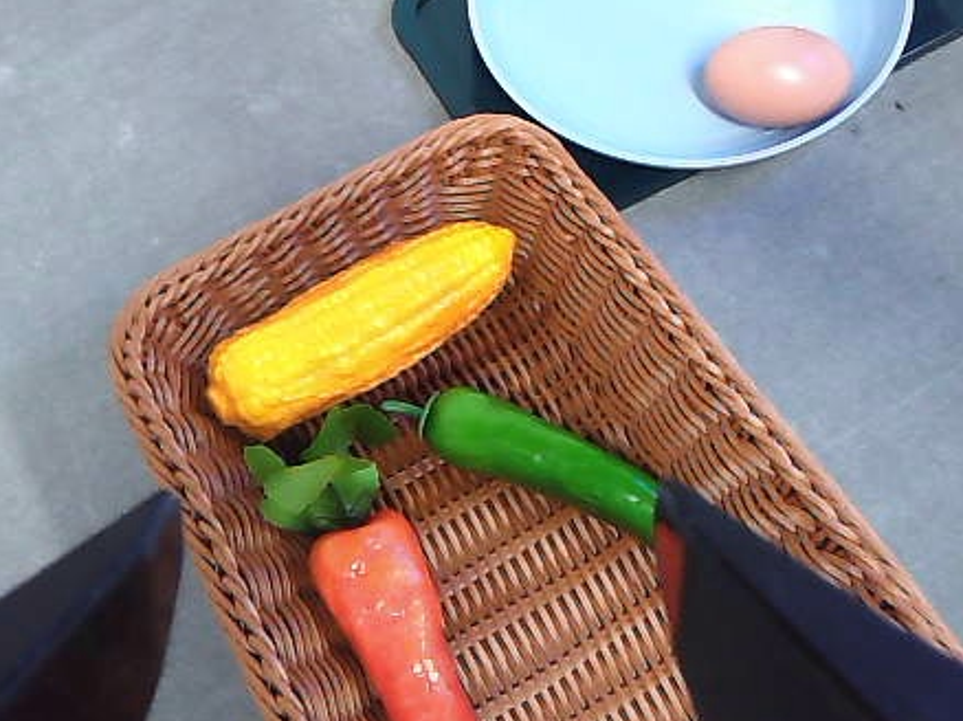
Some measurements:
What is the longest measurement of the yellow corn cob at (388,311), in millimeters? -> 136
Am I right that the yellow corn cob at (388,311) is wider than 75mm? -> no
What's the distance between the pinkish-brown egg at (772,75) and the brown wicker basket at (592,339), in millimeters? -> 147
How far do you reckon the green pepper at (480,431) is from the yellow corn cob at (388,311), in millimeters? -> 58
